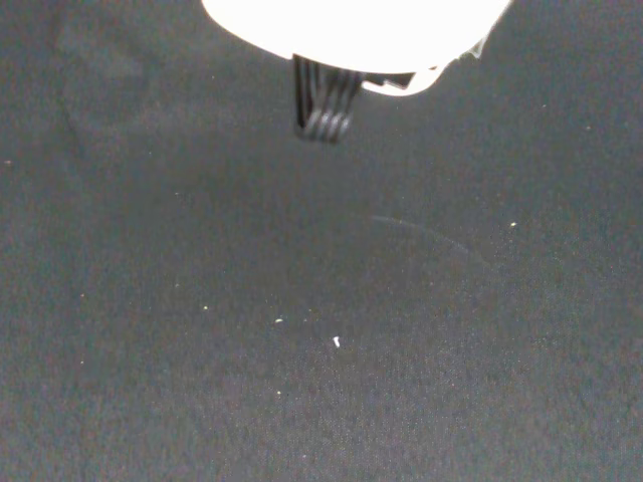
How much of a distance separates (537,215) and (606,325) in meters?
0.049

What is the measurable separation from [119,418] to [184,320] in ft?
0.152

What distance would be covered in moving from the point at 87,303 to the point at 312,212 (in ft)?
0.315

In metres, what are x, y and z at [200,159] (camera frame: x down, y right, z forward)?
(-0.033, -0.049, 0.241)

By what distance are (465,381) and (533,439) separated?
1.33 inches

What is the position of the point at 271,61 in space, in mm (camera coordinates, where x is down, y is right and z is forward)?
(-70, -20, 239)

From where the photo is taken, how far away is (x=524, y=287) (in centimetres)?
23.6

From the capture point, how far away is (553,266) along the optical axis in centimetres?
23.6

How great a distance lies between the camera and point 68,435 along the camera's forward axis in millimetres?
245

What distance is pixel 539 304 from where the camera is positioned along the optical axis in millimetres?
236

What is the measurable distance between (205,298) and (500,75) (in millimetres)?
143

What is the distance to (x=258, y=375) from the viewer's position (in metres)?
0.241

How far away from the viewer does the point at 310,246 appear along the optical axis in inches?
9.44

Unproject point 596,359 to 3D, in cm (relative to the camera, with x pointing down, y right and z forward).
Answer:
(4.5, 10.3, 23.6)

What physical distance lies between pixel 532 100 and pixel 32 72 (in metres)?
0.195

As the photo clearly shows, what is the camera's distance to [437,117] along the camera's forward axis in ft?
0.777

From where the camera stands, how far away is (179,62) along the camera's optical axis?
0.790 feet

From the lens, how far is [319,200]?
0.239 metres
